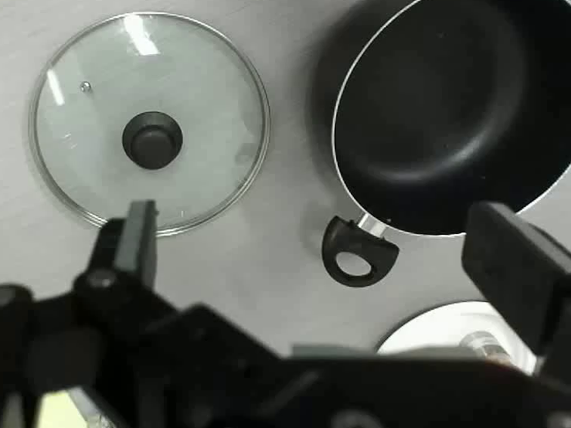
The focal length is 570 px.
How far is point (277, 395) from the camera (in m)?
0.080
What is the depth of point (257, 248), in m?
0.672
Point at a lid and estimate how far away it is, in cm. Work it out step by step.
Location: (213, 129)
Edge pixels: (33, 101), (267, 142)
Span in pixels = √((267 - 33)² + (142 - 101)²) = 238 px
Actual span ≈ 24.7 cm
Distance = focal length · actual span / span in pixels = 570 · 24.7 / 238 = 59.2 cm
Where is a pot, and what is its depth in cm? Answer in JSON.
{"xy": [463, 100], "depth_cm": 60.7}
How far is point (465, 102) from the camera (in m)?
0.608
